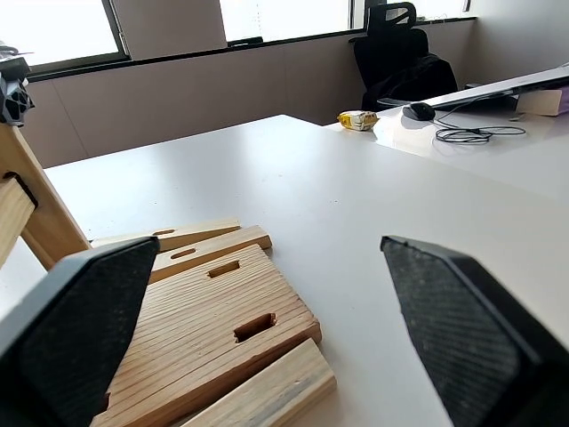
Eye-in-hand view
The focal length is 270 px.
how much behind the spot at pixel (344, 229) is the spot at pixel (389, 94)
[a] 1032 millimetres
[b] 557 millimetres
[c] 1912 millimetres
[a] 1032 millimetres
Which of these two is further from the camera: the spot at pixel (215, 350), the spot at pixel (411, 229)?
[a] the spot at pixel (411, 229)
[b] the spot at pixel (215, 350)
[a] the spot at pixel (411, 229)
Quick one: depth of the spot at pixel (508, 170)?
[a] 221 millimetres
[b] 456 millimetres
[c] 52 millimetres
[d] 108 millimetres
[b] 456 millimetres
For the spot at pixel (500, 216) and the spot at pixel (278, 20), which is farther from the camera?
[a] the spot at pixel (500, 216)
[b] the spot at pixel (278, 20)
[b] the spot at pixel (278, 20)
